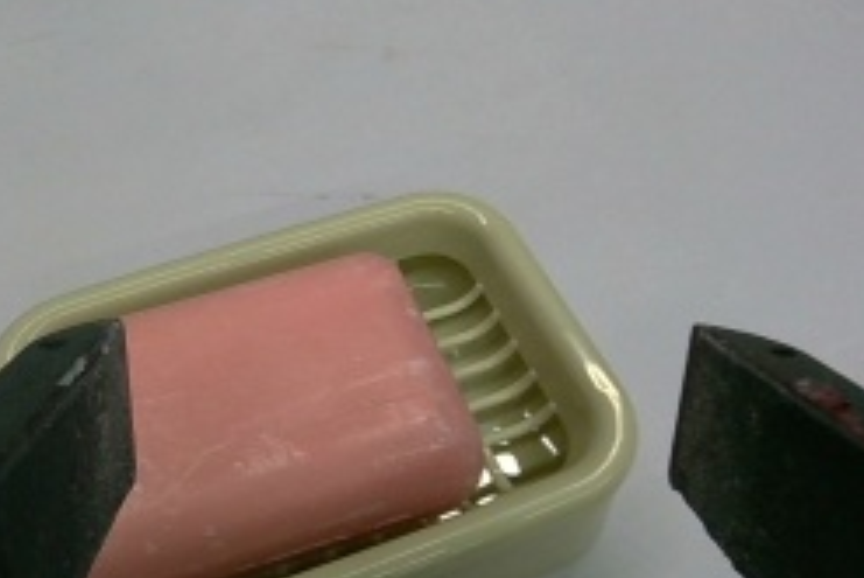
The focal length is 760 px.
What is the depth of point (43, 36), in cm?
27.8
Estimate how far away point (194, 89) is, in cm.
25.9
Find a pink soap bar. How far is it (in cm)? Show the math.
Position in the image: (306, 432)
Edges: (207, 294), (291, 554)
Size in pixels = √((291 − 207)² + (554 − 294)²) = 273 px
True size ≈ 5.2 cm
Depth = focal length × true size / size in pixels = 760 × 5.2 / 273 = 14.5 cm
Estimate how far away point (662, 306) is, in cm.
20.2
